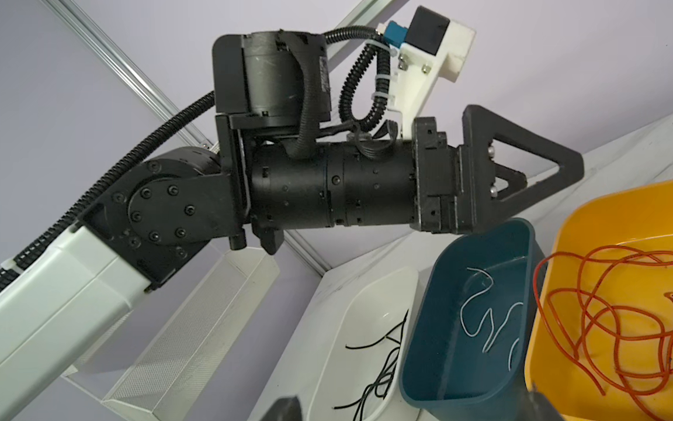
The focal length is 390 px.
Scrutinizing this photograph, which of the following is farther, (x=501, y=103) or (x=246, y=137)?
(x=501, y=103)

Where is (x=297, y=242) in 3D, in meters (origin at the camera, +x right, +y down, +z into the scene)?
(-0.095, 0.076, 1.090)

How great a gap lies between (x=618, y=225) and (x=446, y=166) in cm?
31.9

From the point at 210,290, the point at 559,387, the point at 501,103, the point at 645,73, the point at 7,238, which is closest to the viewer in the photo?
the point at 559,387

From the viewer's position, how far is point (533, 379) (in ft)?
1.093

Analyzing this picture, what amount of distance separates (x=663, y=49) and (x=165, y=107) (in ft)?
3.205

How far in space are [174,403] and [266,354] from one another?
11.34 inches

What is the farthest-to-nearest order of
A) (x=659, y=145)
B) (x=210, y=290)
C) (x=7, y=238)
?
(x=210, y=290), (x=7, y=238), (x=659, y=145)

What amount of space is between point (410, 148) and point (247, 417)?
2.648 feet

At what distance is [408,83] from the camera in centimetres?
26.6

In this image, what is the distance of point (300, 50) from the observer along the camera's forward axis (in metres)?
0.233

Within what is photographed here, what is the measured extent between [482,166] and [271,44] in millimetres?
136

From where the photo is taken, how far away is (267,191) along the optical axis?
0.841 feet

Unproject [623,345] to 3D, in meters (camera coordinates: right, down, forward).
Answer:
(0.275, 0.122, 0.343)

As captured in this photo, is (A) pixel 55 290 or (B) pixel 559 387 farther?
(B) pixel 559 387

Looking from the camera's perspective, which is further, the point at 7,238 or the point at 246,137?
the point at 7,238

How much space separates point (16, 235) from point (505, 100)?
84.9cm

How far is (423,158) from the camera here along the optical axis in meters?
0.223

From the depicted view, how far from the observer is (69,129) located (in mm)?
864

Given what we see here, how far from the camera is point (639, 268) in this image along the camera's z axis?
0.377 metres

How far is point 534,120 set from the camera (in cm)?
62.1

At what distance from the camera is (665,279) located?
0.348 m

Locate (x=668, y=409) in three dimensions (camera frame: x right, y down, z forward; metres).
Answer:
(0.267, 0.151, 0.283)
